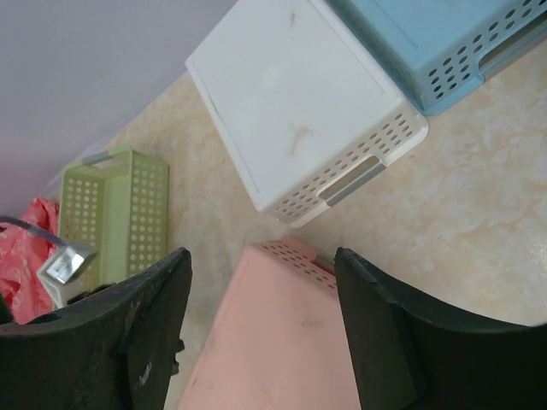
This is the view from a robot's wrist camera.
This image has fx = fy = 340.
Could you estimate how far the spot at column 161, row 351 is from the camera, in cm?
Its depth is about 11 centimeters.
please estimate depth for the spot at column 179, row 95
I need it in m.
The camera is 0.60 meters from the spot at column 179, row 95.
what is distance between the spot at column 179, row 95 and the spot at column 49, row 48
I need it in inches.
~8 inches
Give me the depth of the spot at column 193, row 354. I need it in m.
Around 0.51 meters.
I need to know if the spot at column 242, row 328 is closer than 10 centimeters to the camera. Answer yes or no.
no
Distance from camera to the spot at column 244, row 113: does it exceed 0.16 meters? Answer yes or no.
yes
